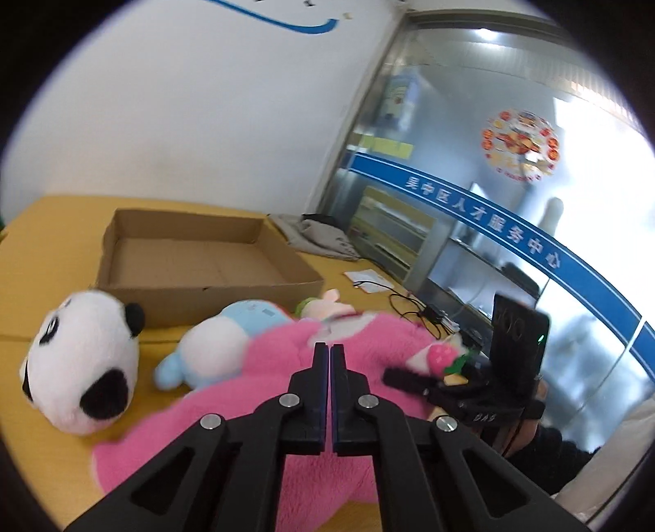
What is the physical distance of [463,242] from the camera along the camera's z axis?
82.1 centimetres

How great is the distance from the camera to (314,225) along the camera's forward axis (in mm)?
980

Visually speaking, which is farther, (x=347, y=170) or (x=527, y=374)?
(x=347, y=170)

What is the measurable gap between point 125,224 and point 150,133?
48.3 cm

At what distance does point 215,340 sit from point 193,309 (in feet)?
0.35

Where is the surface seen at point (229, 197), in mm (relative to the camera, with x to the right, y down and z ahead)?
(-438, -377, 1022)

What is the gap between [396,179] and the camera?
101.9cm

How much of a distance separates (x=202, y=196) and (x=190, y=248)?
0.47 meters

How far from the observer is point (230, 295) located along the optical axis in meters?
0.39

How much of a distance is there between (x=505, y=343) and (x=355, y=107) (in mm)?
1287

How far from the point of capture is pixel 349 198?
4.119ft

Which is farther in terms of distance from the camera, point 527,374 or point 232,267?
point 232,267

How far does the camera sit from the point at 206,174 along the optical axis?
0.90 m

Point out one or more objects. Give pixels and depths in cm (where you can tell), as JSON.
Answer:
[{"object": "panda plush", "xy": [82, 360]}, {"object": "blue-and-white plush", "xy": [217, 344], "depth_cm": 27.7}, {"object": "black cable", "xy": [414, 308]}, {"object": "small pink-and-green toy", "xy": [323, 305], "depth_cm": 46.6}]

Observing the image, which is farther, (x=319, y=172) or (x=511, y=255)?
(x=319, y=172)

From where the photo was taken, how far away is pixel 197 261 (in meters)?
0.57

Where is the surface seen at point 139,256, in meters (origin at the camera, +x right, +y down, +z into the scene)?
(-0.449, -0.063, 0.480)

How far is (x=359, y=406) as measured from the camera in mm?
78
